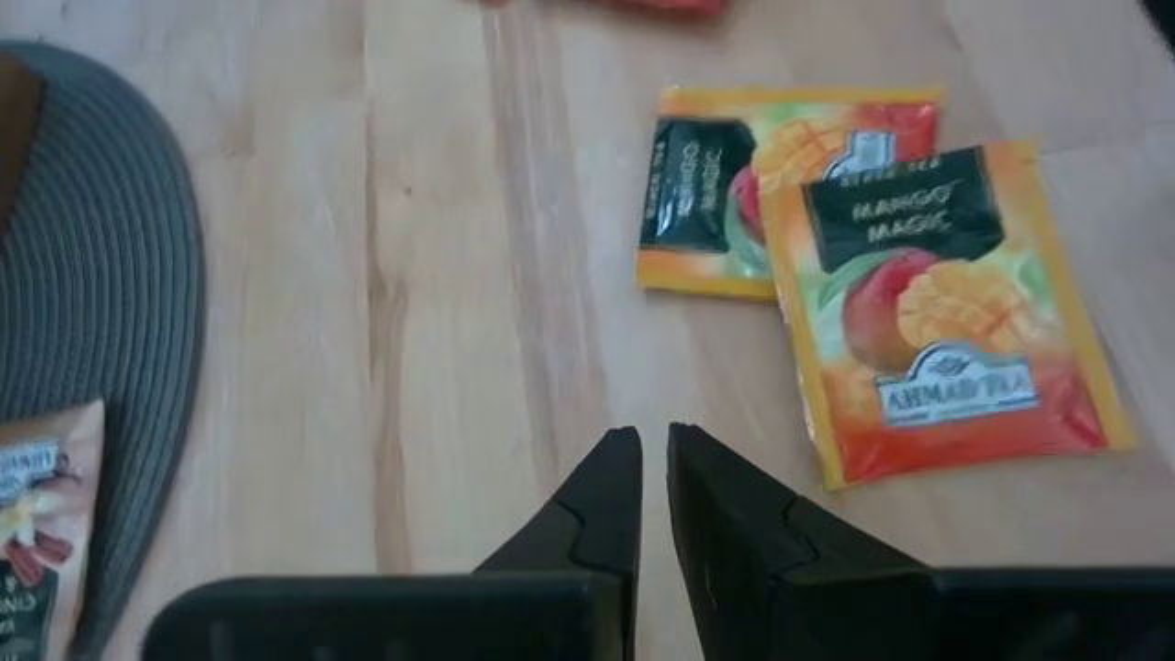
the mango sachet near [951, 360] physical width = 6.3 centimetres
